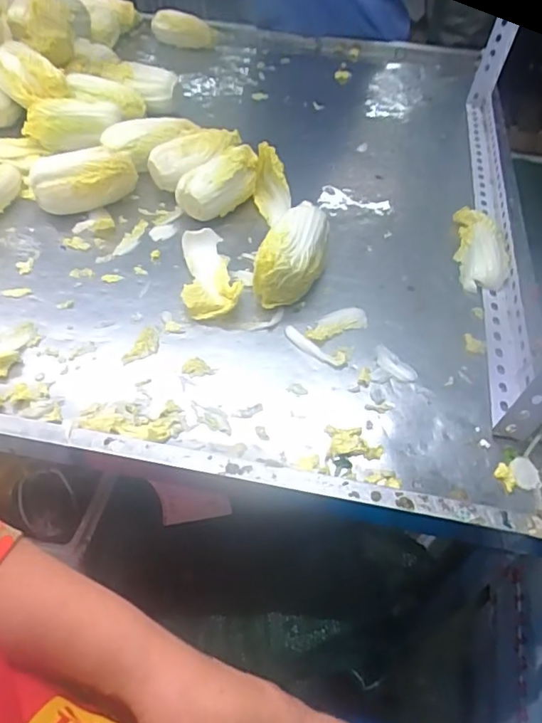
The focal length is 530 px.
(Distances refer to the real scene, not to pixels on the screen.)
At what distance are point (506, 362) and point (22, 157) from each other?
73.3cm

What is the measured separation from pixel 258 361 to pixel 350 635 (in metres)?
0.339

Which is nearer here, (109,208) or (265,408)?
(265,408)

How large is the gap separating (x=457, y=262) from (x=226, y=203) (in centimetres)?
31.1

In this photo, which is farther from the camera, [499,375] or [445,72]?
[445,72]

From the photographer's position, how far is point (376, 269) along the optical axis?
0.678 meters

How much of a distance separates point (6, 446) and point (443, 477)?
1.333 feet

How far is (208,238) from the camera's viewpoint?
0.691m

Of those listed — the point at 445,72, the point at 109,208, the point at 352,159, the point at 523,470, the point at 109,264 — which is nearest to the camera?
the point at 523,470

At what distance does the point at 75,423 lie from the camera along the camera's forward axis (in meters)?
0.486

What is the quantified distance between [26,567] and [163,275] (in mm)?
440

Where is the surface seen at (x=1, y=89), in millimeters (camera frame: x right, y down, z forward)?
(-431, -434, 851)

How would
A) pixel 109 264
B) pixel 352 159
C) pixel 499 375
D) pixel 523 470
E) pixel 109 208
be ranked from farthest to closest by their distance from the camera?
pixel 352 159 → pixel 109 208 → pixel 109 264 → pixel 499 375 → pixel 523 470

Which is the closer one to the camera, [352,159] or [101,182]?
[101,182]

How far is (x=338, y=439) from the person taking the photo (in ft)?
1.664

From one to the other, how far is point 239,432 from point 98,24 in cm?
100.8

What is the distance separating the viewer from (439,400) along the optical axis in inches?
21.47

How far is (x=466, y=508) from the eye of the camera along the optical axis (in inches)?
17.58

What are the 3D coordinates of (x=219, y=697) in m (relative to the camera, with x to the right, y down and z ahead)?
(-0.026, 0.169, 0.269)

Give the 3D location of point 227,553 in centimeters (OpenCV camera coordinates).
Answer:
(-5.6, 25.0, 69.7)

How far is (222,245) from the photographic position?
69.0 centimetres

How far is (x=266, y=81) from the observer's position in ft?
3.449

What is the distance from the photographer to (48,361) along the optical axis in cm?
57.2
